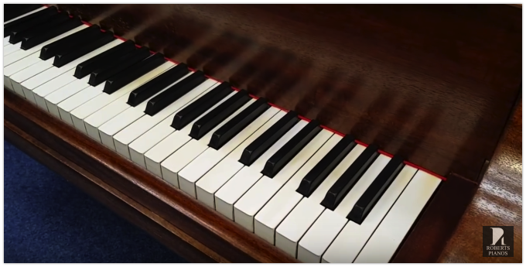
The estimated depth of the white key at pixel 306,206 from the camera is 0.730 m.
